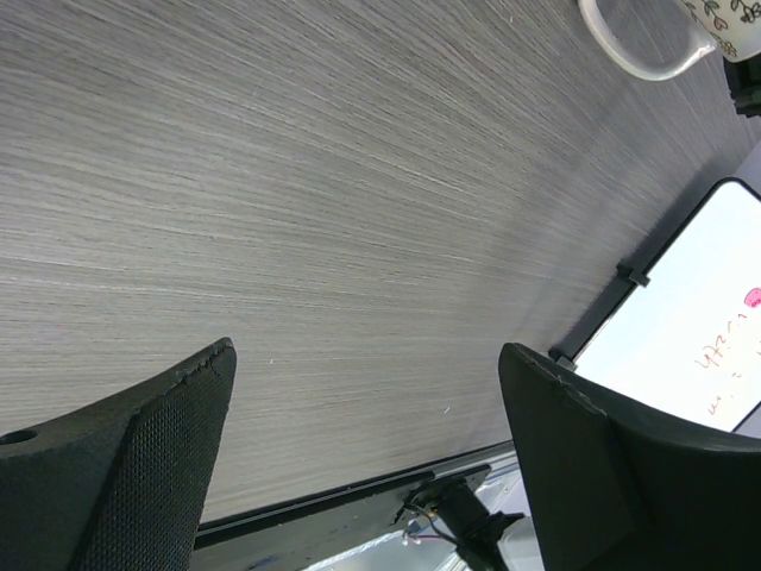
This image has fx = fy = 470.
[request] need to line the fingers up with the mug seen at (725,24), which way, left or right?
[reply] Right
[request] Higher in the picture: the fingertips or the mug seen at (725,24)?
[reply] The mug seen at (725,24)
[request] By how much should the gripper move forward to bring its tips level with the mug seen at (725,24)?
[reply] 20 centimetres
